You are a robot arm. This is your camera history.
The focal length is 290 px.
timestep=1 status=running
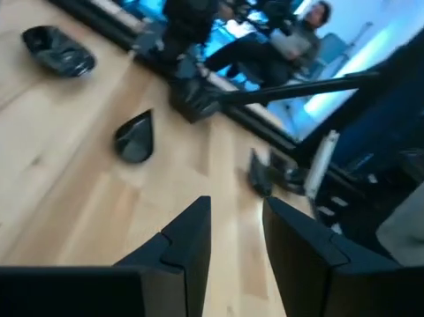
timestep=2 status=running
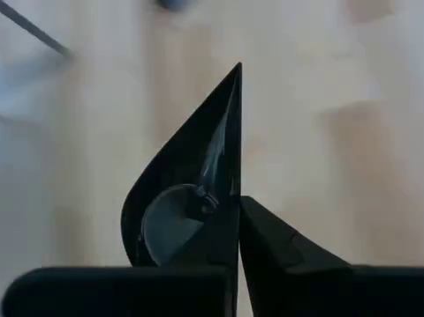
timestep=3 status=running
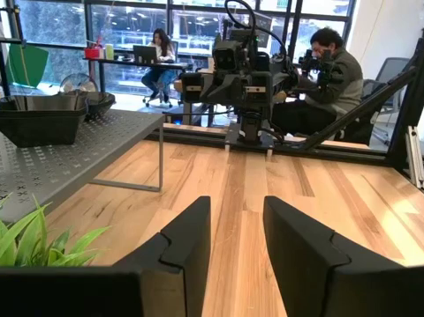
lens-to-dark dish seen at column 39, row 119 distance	11.1 inches
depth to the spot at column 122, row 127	15.1 inches
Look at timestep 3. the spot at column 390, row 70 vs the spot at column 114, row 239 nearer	the spot at column 114, row 239
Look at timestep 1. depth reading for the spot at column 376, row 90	21.5 inches
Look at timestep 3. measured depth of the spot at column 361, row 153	28.8 inches
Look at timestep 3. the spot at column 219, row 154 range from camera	27.7 inches
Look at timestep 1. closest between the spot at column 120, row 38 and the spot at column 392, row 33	the spot at column 120, row 38
